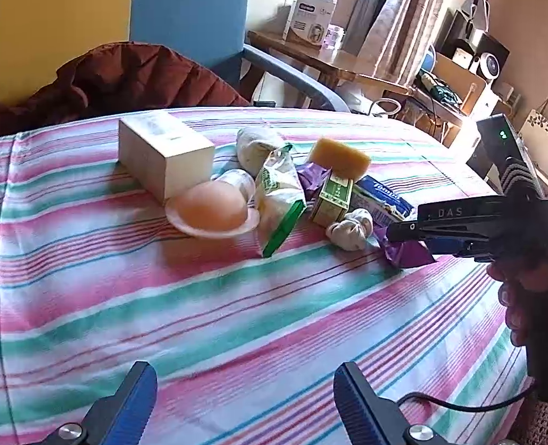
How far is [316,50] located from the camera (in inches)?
46.06

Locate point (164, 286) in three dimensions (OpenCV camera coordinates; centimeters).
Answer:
(-7.5, 4.3, 21.2)

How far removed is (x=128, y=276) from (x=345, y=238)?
7.43 inches

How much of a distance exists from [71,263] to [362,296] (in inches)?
9.10

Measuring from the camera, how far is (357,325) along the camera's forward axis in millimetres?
237

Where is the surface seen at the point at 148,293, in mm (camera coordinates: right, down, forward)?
(-84, 46, 204)

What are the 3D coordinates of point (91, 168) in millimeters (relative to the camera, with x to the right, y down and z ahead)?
(-182, -61, 293)

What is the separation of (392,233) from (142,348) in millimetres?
234

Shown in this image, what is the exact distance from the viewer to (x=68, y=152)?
0.307 meters

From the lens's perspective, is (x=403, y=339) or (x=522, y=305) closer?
(x=522, y=305)

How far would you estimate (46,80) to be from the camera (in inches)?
26.13

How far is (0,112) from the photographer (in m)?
0.435

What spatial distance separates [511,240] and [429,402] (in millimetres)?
131

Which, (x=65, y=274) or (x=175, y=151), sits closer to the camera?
(x=65, y=274)

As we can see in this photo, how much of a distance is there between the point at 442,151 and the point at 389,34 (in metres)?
1.067

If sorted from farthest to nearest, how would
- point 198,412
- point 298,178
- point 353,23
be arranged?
point 353,23, point 298,178, point 198,412

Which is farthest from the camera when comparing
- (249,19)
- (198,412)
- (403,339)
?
(249,19)

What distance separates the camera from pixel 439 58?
1878mm

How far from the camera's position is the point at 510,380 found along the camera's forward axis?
23.5 cm

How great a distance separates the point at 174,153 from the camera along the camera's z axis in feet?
0.838

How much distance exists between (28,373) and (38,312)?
0.045 m

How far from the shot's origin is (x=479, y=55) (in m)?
1.895

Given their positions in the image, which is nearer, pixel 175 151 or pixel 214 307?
pixel 214 307
